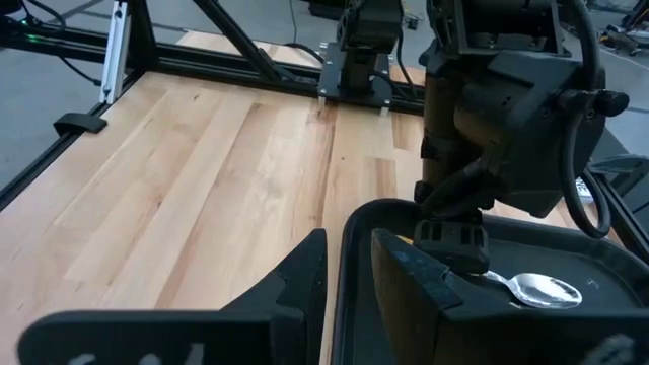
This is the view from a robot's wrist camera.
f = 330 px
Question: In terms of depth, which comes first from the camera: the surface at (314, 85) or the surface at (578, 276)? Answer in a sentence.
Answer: The surface at (578, 276) is the nearer one.

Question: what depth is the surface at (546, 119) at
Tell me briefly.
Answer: Depth: 0.178 m.

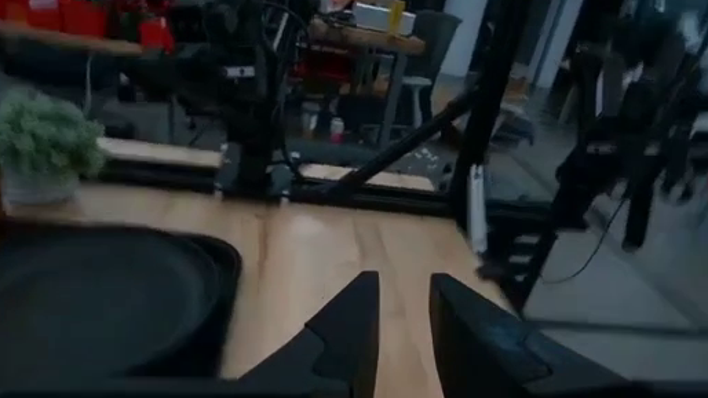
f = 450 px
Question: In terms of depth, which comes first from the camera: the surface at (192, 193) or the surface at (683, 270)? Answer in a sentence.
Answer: The surface at (192, 193) is the nearer one.

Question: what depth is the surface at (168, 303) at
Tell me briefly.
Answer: Depth: 0.477 m.

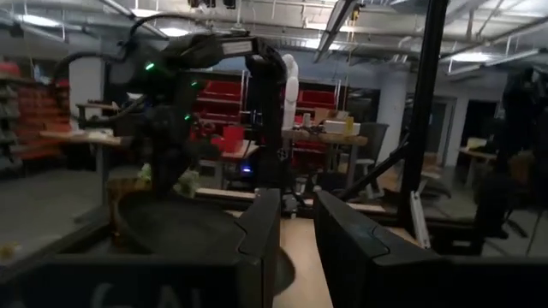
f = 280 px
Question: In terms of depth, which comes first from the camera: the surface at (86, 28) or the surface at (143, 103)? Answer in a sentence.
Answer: The surface at (143, 103) is the nearer one.

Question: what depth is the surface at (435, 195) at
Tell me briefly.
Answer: Depth: 3.134 m.

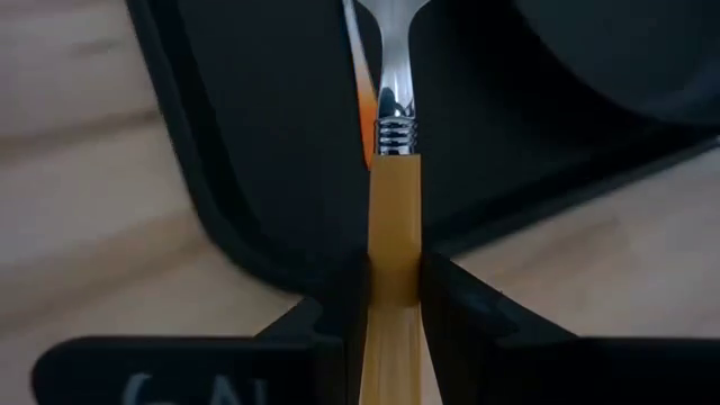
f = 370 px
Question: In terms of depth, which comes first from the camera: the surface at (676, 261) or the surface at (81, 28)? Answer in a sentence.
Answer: The surface at (81, 28) is the nearer one.

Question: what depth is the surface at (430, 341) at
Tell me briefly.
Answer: Depth: 0.089 m.

